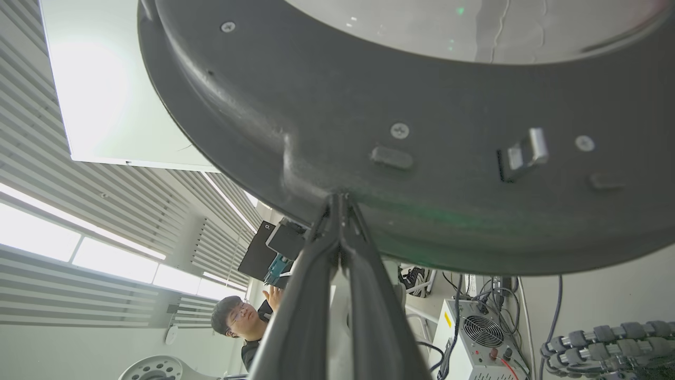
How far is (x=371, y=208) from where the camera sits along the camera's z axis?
11.0 centimetres

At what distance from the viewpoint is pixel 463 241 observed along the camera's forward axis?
11.1 centimetres

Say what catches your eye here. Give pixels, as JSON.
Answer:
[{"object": "silver latch", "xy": [522, 152]}, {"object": "grey fan box", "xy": [474, 337]}, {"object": "person", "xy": [237, 322]}]

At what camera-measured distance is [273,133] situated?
12.7cm
